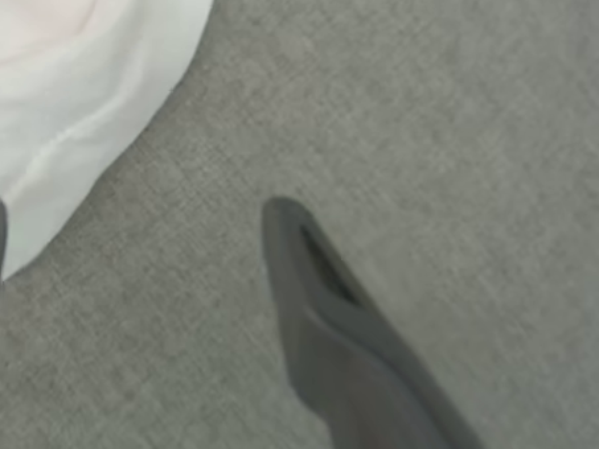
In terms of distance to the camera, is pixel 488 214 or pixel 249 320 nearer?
pixel 249 320

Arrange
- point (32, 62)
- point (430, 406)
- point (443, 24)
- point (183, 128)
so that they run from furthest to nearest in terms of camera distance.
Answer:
point (443, 24)
point (183, 128)
point (32, 62)
point (430, 406)

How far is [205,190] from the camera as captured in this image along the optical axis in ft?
0.496

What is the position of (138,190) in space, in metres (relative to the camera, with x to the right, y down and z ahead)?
(-0.036, -0.008, 0.144)

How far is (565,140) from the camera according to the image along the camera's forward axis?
19.4 cm

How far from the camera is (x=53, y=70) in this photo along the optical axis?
117mm

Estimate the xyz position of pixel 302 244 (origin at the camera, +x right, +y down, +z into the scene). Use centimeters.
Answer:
(0.0, 0.3, 9.7)

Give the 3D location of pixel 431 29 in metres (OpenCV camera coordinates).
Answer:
(0.032, -0.049, 0.173)

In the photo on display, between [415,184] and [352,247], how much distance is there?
23 mm

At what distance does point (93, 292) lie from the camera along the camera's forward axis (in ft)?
0.469

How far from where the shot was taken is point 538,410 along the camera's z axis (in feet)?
0.649

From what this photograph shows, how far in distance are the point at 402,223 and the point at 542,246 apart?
0.140ft

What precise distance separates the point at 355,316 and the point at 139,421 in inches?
3.36

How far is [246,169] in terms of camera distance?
0.507 ft

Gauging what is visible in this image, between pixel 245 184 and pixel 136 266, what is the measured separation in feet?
0.105

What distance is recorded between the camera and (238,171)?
0.505ft

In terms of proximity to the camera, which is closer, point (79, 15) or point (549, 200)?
point (79, 15)

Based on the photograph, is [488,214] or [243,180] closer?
[243,180]

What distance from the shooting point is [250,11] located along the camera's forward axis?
15.1 centimetres

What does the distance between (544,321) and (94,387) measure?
0.121 m

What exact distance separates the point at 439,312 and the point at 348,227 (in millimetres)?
34

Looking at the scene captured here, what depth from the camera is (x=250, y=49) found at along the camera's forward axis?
0.152 metres

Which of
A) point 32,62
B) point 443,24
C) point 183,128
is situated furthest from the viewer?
point 443,24
